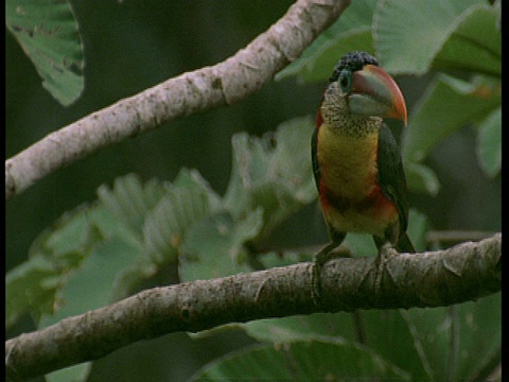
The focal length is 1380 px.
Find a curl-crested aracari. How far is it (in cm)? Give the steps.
Pixel: (361, 156)
Opposite edges: (354, 52), (380, 252)
Apparent size = √((380 − 354)² + (252 − 52)²) = 202 px
Real size ≈ 20.5 cm
Distance from the camera = focal length × real size / apparent size = 1380 × 20.5 / 202 = 140.0 cm
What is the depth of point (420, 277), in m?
1.218
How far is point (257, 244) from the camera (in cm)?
171.1
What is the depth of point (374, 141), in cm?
140.2
